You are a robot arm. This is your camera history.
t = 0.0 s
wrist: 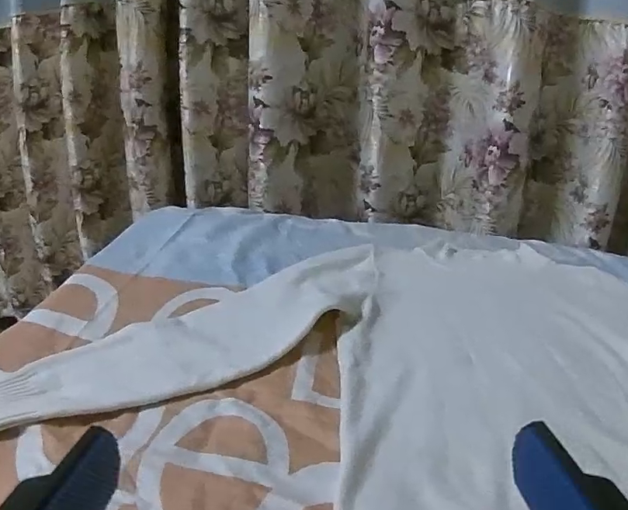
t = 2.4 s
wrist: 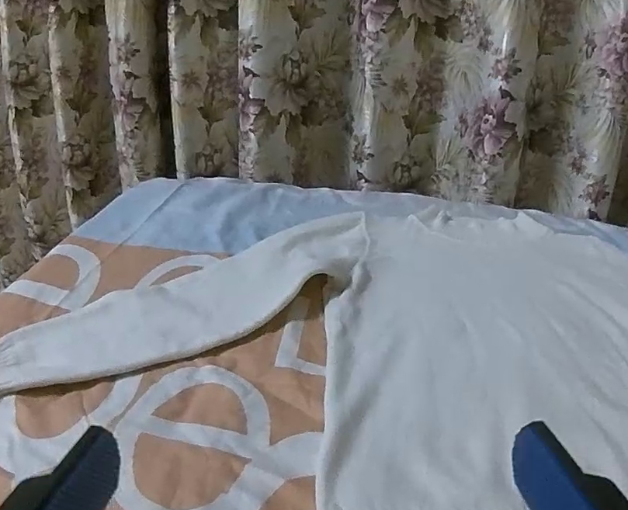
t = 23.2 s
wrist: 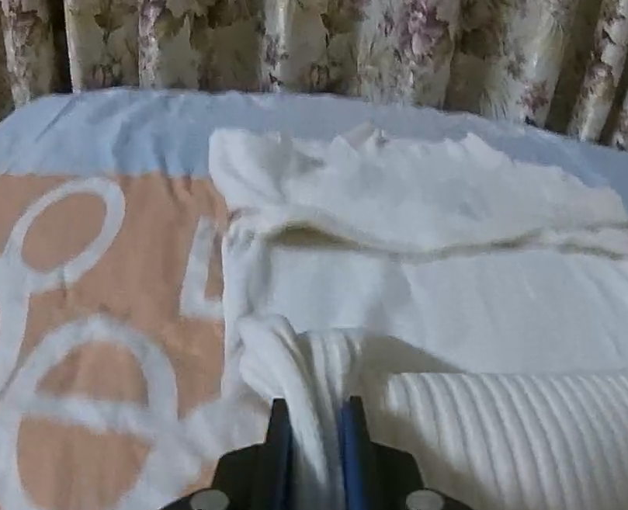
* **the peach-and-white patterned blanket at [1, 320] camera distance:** 272 millimeters.
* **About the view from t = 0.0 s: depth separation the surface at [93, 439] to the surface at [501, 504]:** 183 millimeters.
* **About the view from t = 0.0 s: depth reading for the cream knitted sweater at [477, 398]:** 383 millimeters.
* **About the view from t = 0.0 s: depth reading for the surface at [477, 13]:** 761 millimeters.
